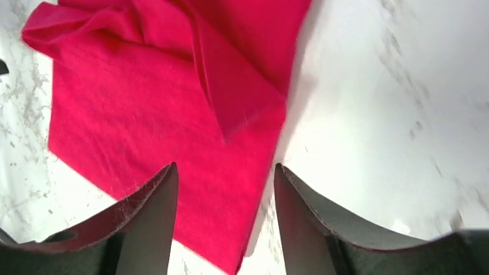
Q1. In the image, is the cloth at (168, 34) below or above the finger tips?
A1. above

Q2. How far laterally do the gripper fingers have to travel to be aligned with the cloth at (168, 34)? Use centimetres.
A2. left: 4 centimetres

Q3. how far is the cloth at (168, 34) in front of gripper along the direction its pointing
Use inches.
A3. 4 inches

